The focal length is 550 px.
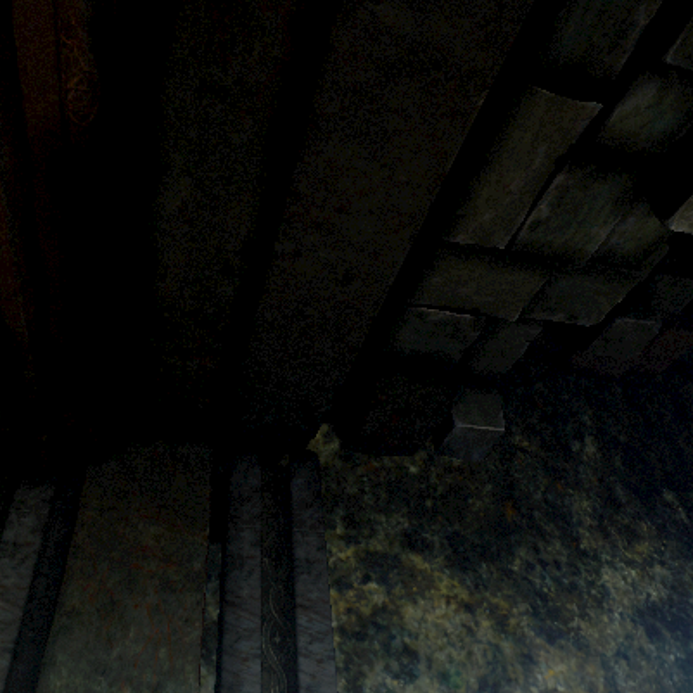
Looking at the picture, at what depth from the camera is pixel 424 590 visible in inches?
109

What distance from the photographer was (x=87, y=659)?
200 centimetres

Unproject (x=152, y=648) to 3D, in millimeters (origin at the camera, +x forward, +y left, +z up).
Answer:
(2090, 786, -1223)

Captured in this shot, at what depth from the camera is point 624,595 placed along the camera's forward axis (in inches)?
124

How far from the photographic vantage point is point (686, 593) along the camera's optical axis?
3.31 metres

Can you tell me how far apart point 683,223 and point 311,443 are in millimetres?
1907

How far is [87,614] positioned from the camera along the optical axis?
6.88 ft

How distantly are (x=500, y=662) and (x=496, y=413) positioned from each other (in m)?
1.23

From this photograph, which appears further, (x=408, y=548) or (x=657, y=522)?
(x=657, y=522)

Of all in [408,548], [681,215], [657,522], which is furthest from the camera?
[657,522]

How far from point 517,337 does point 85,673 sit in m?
2.52

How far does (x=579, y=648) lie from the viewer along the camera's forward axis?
2810 mm

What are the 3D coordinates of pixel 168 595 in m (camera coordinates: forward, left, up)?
(2.24, 0.77, -1.07)

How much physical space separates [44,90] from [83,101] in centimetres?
11

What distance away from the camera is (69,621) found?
2.06 meters

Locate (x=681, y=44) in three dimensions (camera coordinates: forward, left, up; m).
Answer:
(1.81, -0.97, 0.89)

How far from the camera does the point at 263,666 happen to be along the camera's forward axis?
2.24 metres

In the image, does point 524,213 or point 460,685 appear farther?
point 460,685

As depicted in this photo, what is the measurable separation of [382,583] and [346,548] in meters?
0.24

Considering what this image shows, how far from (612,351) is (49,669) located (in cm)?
341

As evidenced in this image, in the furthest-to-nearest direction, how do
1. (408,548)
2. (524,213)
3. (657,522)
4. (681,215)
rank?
(657,522) > (408,548) > (524,213) > (681,215)

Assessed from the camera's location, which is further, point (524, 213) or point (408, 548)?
point (408, 548)

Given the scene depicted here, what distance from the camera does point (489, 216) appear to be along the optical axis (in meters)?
2.31
